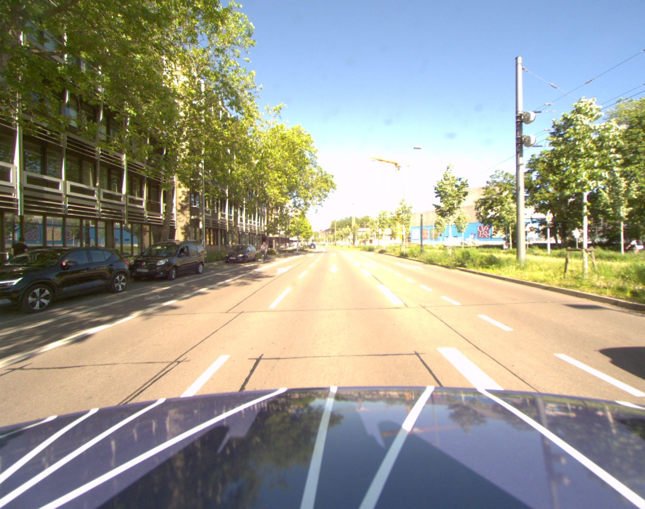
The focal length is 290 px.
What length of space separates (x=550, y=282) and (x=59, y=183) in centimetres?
2662

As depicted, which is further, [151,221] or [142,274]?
[151,221]

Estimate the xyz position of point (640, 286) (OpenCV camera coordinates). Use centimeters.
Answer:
(731, 74, 628)

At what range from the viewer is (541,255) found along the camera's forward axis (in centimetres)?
2146

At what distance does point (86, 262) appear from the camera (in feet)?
30.0

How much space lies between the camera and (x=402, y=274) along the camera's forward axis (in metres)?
13.8

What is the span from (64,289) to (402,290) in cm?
987

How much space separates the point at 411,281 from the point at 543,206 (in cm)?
4385

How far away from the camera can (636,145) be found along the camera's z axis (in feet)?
94.6

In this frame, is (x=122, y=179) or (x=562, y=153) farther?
(x=122, y=179)

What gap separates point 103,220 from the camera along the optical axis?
22060mm

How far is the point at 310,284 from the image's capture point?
452 inches

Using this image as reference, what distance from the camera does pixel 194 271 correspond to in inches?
599

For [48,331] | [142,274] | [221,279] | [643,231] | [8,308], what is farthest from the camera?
[643,231]

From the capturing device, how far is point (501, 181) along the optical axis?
169 feet

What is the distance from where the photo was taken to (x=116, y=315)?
7.65 meters

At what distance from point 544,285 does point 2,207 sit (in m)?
24.5

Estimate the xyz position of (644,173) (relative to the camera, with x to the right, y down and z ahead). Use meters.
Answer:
(33.72, -8.42, 28.17)

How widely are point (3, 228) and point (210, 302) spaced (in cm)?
1534

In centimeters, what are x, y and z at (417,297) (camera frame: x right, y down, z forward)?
(279, 124, 827)

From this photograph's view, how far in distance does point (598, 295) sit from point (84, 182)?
94.6ft

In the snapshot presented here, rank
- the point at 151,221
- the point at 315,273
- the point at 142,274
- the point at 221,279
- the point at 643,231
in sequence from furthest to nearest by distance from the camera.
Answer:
the point at 643,231 → the point at 151,221 → the point at 315,273 → the point at 221,279 → the point at 142,274

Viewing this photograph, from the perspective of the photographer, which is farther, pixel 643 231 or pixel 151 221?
pixel 643 231
